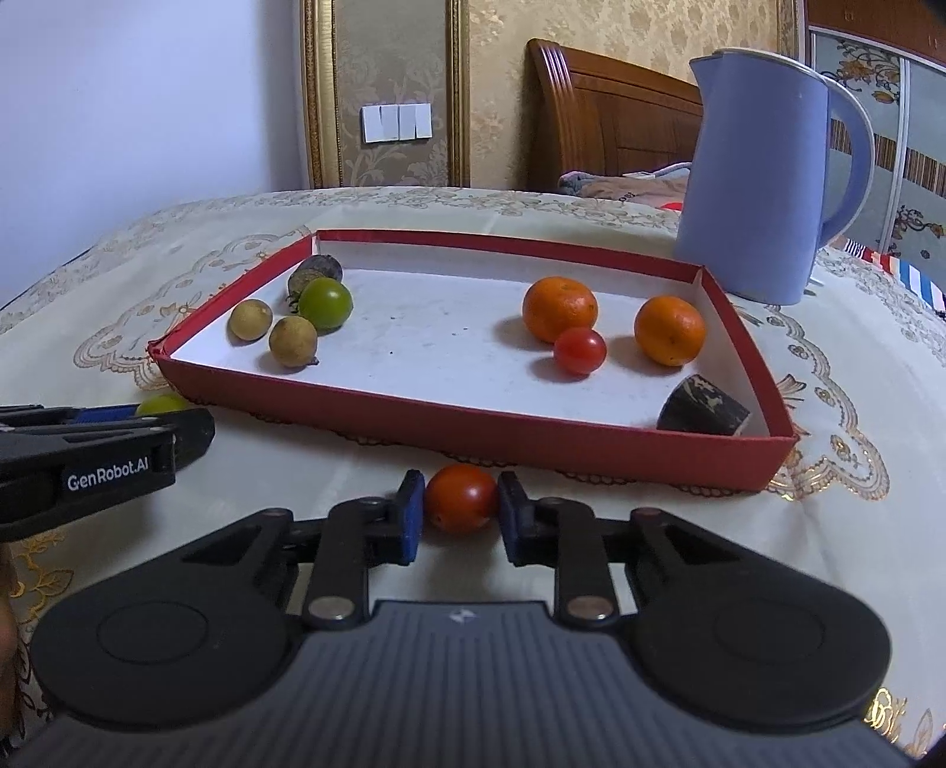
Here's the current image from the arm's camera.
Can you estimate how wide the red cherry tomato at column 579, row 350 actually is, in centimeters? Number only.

2.7

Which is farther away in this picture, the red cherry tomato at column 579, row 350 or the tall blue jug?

tall blue jug

